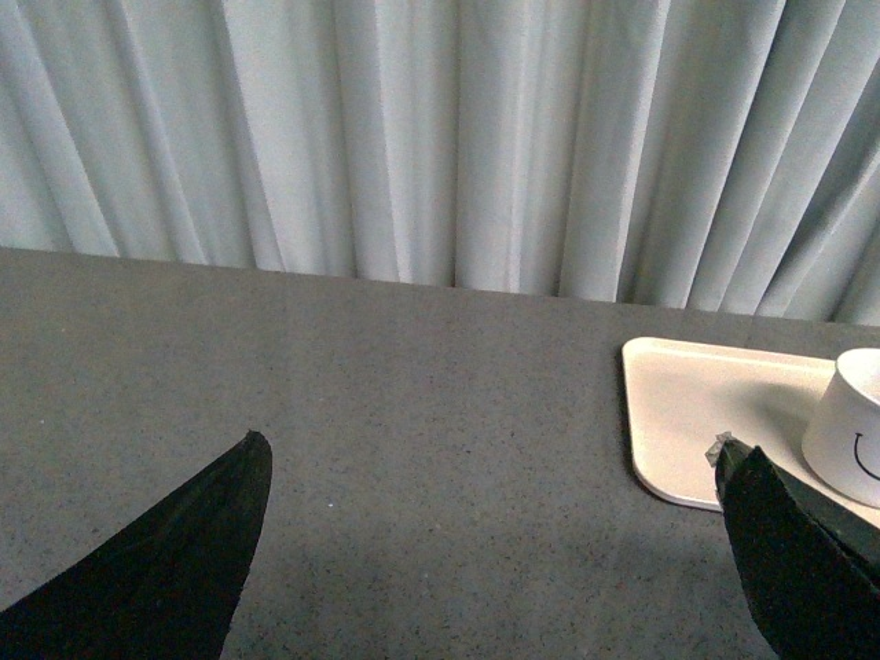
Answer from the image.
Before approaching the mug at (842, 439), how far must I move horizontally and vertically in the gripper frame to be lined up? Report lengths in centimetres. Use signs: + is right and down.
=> [27.9, 18.7]
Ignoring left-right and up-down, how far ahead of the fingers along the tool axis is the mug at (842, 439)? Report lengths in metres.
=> 0.222
